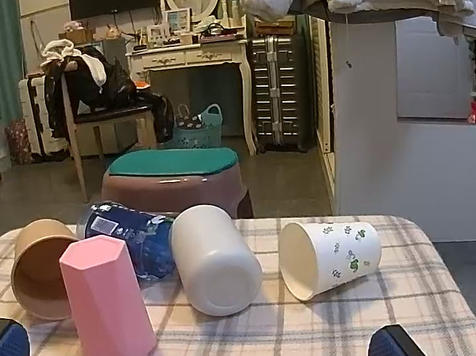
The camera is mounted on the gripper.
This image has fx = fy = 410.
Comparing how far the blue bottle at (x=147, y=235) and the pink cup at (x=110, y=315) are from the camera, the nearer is the pink cup.
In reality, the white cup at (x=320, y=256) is 5.8 cm wide.
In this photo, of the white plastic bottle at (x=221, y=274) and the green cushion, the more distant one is the green cushion.
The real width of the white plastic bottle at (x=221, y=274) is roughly 6.3 cm.
